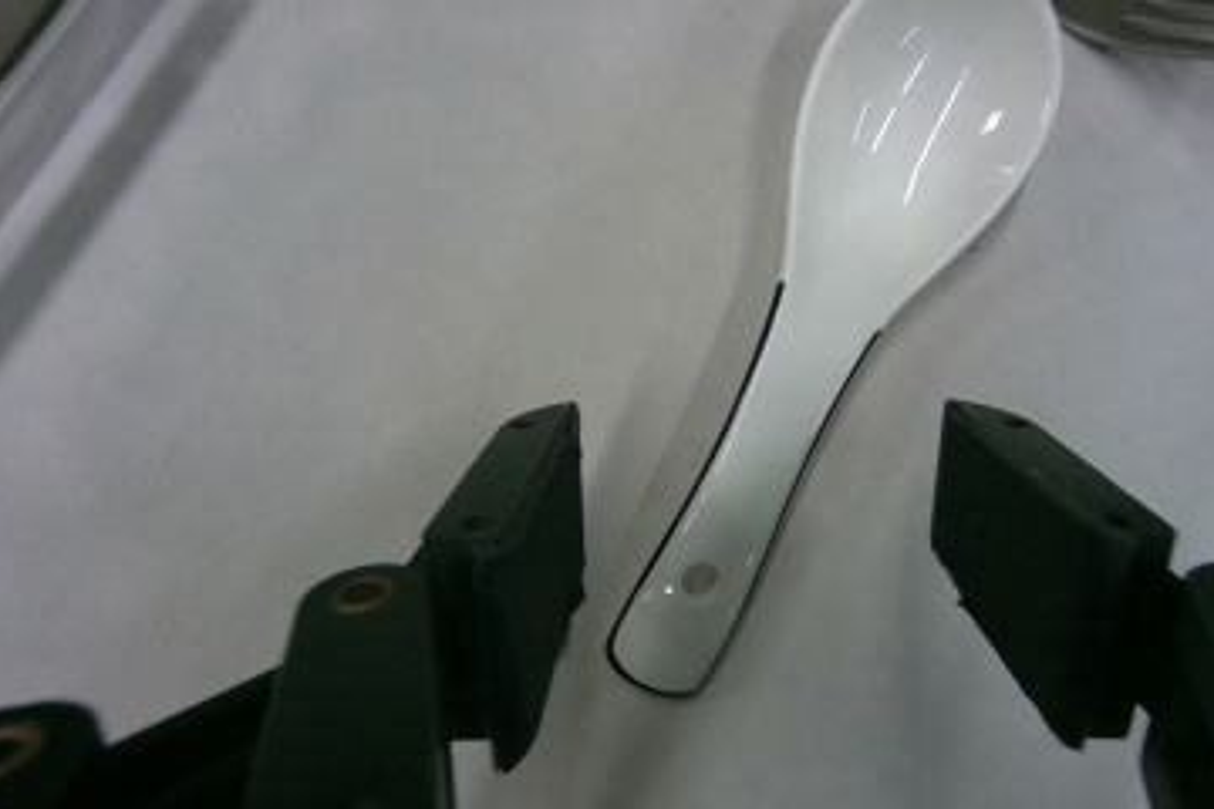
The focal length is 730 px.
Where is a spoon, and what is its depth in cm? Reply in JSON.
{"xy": [932, 89], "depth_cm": 13.3}
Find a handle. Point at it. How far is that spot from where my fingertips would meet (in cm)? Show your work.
Where the fingertips would meet: at (763, 453), depth ≈ 11.4 cm
Handle: at (679, 615), depth ≈ 12.4 cm
Ahead = object depth − fingertip depth = 12.4 − 11.4 = 1.0 cm
Right of the fingertips ≈ -1.3 cm
Down from the fingertips ≈ 2.8 cm
Total distance = √(ahead² + right² + down²) = √(1.0² + (-1.3)² + 2.8²) = 3.2 cm
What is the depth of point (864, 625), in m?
0.128
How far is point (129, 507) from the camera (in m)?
0.117
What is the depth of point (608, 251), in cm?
13.3
